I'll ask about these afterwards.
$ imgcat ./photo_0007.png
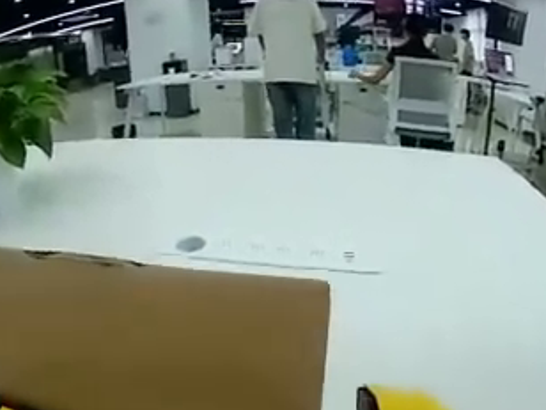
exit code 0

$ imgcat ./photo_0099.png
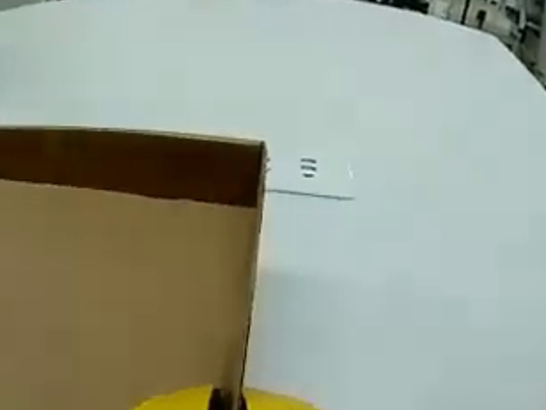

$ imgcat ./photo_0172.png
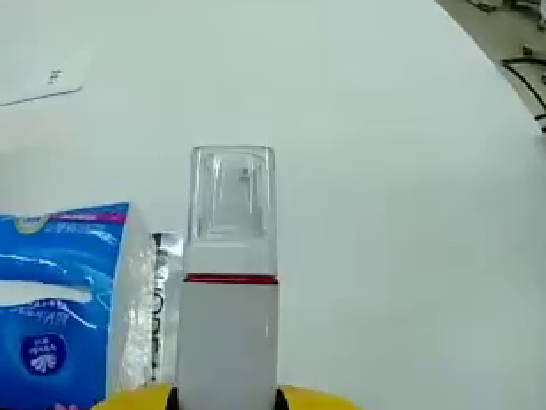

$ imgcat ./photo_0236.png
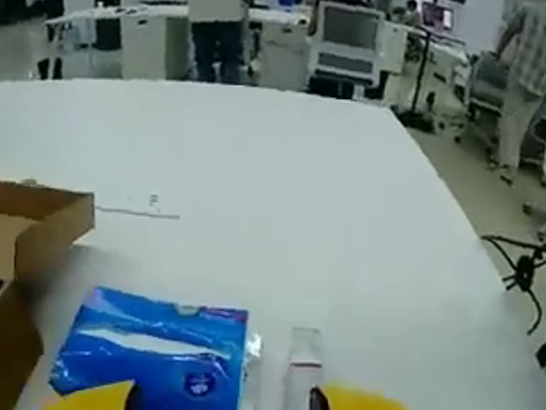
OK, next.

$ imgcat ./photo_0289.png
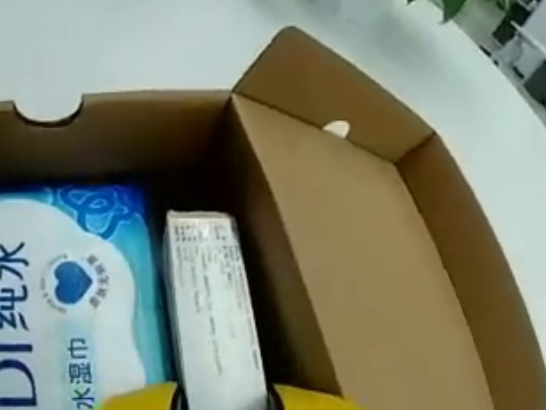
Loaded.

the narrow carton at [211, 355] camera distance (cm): 11.1
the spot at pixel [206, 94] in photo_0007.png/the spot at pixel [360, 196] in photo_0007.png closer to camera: spot at pixel [360, 196] in photo_0007.png
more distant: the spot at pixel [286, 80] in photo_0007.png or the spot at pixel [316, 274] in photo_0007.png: spot at pixel [286, 80] in photo_0007.png
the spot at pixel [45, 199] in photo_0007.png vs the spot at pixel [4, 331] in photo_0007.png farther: spot at pixel [45, 199] in photo_0007.png
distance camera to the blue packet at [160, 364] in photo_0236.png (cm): 22.5
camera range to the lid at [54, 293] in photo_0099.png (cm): 14.5
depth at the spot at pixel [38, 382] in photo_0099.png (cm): 11.5
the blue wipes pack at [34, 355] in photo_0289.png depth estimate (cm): 9.4
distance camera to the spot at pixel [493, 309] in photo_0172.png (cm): 19.6
